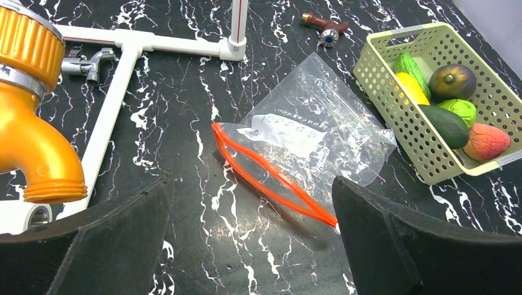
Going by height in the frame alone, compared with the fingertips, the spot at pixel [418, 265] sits lower.
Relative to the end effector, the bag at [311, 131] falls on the right.
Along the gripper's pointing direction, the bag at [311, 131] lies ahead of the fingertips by 16.8 cm.
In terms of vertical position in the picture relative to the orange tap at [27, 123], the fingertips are further down.
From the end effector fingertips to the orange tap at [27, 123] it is 10.3 cm.
